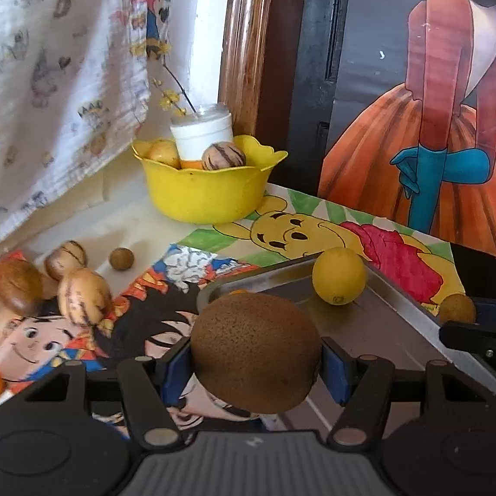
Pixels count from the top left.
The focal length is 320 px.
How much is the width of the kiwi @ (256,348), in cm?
About 5.4 cm.
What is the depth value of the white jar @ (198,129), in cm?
About 37.5 cm.
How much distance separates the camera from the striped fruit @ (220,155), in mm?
About 358 mm.
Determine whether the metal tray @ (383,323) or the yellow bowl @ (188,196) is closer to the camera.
The metal tray.
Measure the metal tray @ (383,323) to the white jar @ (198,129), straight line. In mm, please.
About 313 mm.
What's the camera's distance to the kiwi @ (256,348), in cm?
About 12.4 cm.
